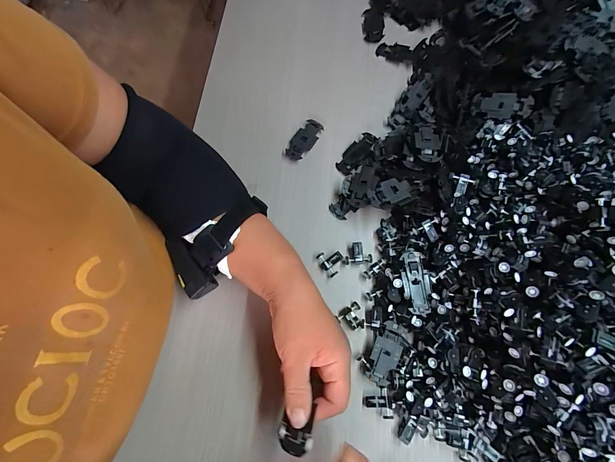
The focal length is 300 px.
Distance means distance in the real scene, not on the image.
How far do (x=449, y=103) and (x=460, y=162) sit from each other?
9.6 cm

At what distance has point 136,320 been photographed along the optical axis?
262mm

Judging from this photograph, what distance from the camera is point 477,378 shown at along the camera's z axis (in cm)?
28.9

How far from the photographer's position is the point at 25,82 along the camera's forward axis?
0.189m

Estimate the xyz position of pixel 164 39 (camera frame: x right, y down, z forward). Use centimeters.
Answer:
(-69.7, -92.8, 146.3)

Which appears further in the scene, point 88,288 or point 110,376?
point 110,376

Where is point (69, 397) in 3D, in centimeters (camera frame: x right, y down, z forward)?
(-16.8, 11.8, 21.3)

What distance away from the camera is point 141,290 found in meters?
0.259

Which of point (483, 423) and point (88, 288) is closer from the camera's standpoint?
point (88, 288)

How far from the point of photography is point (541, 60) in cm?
36.4

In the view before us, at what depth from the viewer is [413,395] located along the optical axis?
30.3cm

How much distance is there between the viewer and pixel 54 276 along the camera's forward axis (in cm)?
19.0

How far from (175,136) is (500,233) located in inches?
13.81

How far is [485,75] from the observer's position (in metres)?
0.396

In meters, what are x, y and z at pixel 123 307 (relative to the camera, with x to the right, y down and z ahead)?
(-0.147, 0.061, 0.240)

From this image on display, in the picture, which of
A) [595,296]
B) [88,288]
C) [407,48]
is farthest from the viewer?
[407,48]

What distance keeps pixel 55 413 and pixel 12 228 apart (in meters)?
0.129

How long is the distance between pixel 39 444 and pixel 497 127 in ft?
1.717

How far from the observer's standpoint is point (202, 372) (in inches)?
13.94

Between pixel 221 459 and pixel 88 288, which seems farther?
pixel 221 459

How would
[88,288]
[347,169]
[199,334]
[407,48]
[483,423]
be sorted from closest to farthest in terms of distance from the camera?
[88,288]
[483,423]
[199,334]
[347,169]
[407,48]

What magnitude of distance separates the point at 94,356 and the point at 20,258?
0.097 metres

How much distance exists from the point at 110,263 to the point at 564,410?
1.250 feet
